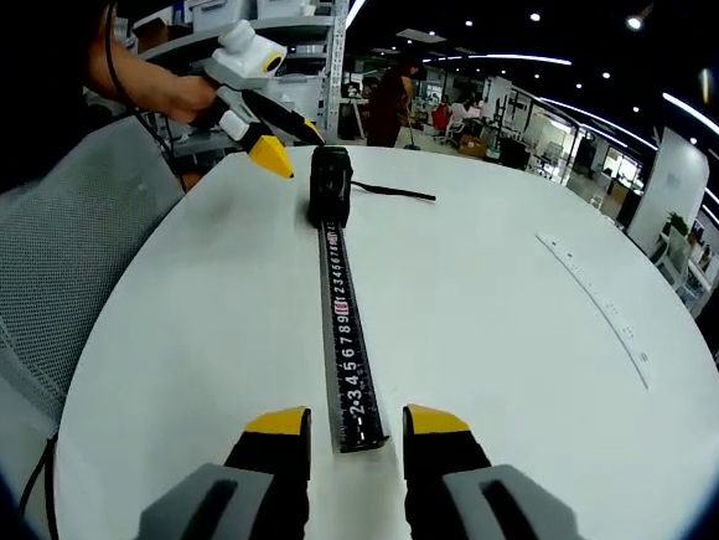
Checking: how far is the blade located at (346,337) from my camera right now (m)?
The depth is 0.172 m.
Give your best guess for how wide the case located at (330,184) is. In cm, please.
4.3 cm, roughly.
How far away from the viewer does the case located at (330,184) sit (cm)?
It's roughly 26.1 cm from the lens.
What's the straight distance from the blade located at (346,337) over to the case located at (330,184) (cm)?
Roughly 16.7 cm.
